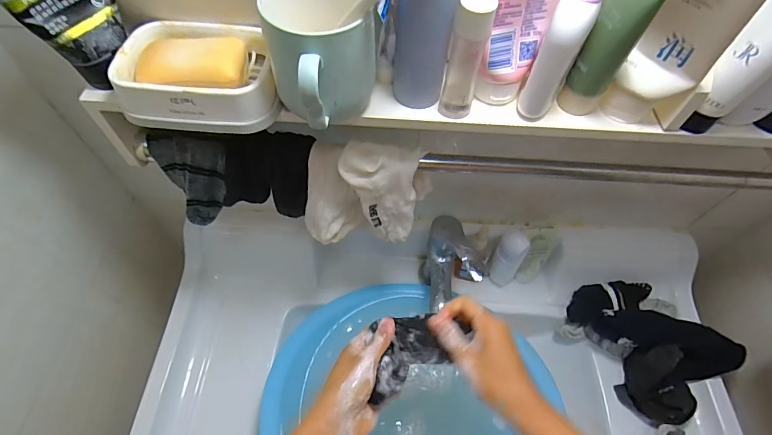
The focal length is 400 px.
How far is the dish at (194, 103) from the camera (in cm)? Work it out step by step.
Edges: (108, 72), (275, 83)
True size ~ 13.9 cm
Size in the image = sqrt((275 - 108)**2 + (83 - 72)**2) = 167 px
Distance from the camera = focal length * true size / size in the image = 400 * 13.9 / 167 = 33.3 cm
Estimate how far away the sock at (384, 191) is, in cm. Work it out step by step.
Edges: (388, 144), (388, 241)
True size ~ 10.6 cm
Size in the image = 241 - 144 = 97 px
Distance from the camera = focal length * true size / size in the image = 400 * 10.6 / 97 = 43.7 cm
